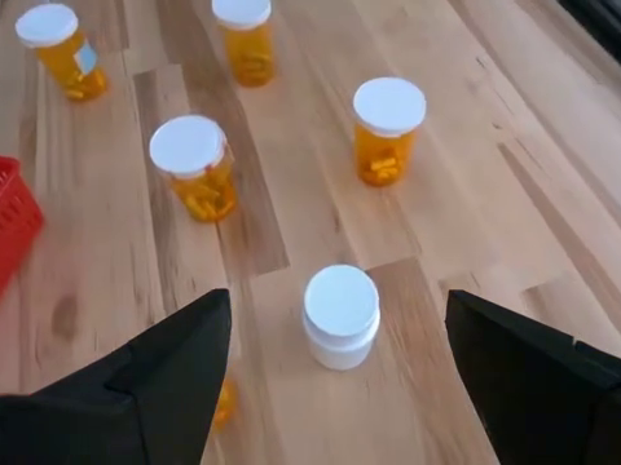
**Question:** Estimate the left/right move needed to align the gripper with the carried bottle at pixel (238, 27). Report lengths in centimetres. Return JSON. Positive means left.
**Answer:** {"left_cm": 6.1}

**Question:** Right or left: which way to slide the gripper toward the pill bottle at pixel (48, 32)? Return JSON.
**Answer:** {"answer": "left"}

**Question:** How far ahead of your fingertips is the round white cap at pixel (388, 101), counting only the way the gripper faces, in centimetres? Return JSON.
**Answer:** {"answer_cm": 17.8}

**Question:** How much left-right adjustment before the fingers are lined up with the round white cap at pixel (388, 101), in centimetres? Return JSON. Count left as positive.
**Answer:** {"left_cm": -4.1}

